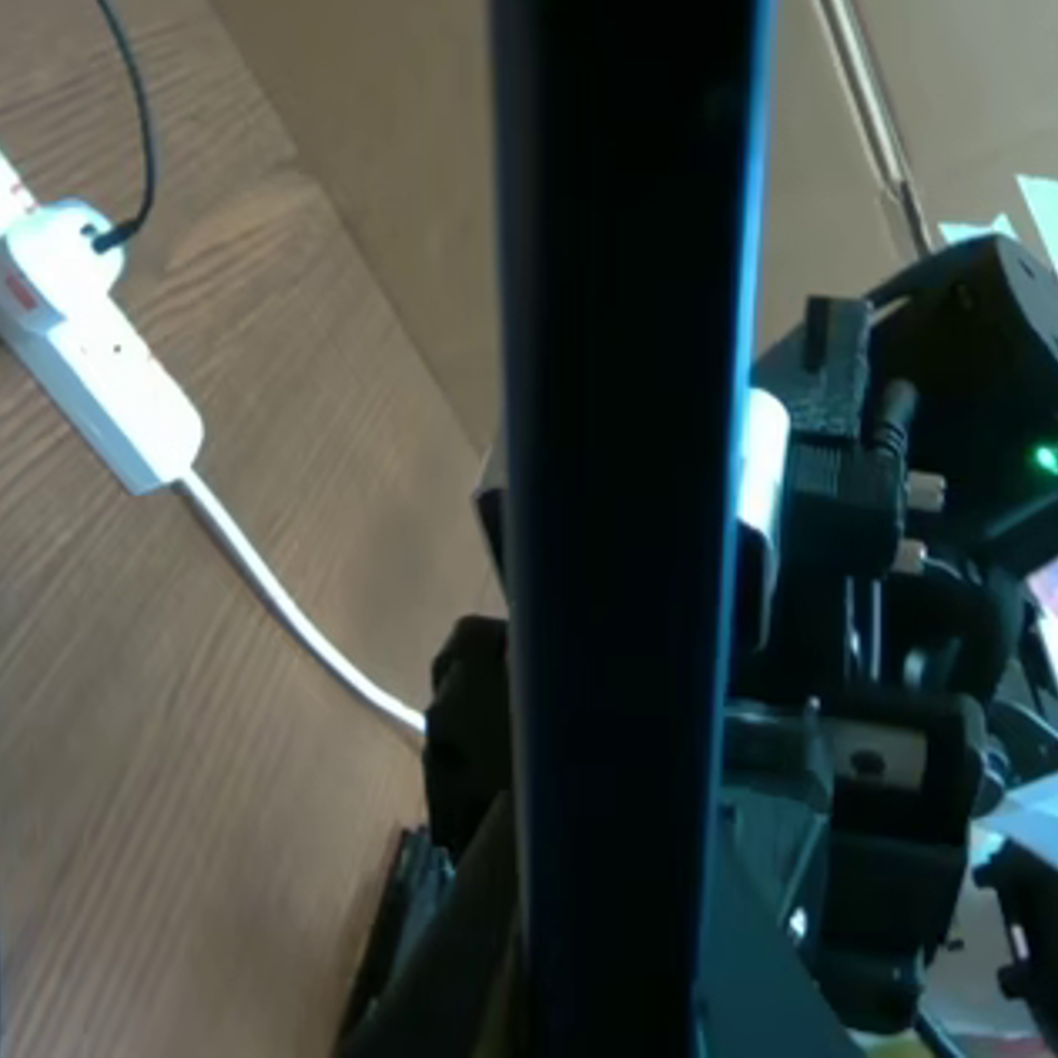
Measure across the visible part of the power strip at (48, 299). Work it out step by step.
Physical size ≈ 6.6 cm
Opposite edges: (4, 337), (107, 251)
Size in pixels = √((107 − 4)² + (337 − 251)²) = 134 px
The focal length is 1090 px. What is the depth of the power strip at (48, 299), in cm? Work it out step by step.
Distance = focal length × physical size / size in pixels = 1090 × 6.6 / 134 = 53.7 cm
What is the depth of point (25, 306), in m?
0.51
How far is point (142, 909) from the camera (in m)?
0.50
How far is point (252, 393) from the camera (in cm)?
71.5
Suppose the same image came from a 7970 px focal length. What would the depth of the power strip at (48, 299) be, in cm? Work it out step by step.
Distance = focal length × physical size / size in pixels = 7970 × 6.6 / 134 = 392.6 cm
